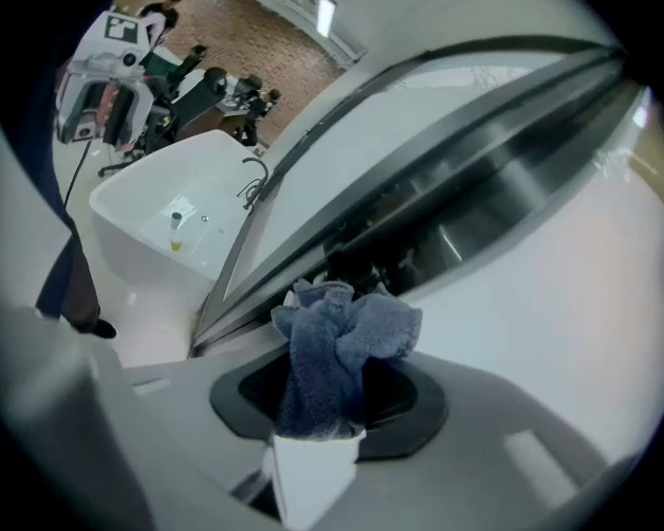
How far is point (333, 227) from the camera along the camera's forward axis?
0.238 m

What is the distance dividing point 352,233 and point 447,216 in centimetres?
12.0

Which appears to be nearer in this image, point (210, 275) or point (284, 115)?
point (210, 275)

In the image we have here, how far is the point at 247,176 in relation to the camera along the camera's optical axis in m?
1.347

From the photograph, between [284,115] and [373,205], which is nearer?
[373,205]

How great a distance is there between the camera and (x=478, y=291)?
0.125 m

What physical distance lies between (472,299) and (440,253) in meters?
0.058

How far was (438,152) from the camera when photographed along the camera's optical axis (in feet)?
0.519

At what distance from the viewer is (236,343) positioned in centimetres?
42.9

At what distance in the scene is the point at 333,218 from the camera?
0.769 feet

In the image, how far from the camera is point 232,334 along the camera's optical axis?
0.455 m

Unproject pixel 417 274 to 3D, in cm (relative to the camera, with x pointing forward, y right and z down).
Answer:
(16.4, 9.3, 1.0)

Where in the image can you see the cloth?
(340,337)

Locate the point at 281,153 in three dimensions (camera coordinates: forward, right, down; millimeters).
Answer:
(2011, -739, -1647)

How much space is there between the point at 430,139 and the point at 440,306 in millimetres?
216

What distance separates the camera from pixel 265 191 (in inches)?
67.14

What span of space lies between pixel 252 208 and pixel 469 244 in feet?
3.966

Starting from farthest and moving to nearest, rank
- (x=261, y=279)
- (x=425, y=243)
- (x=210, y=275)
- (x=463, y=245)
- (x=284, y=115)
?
(x=284, y=115)
(x=210, y=275)
(x=261, y=279)
(x=425, y=243)
(x=463, y=245)
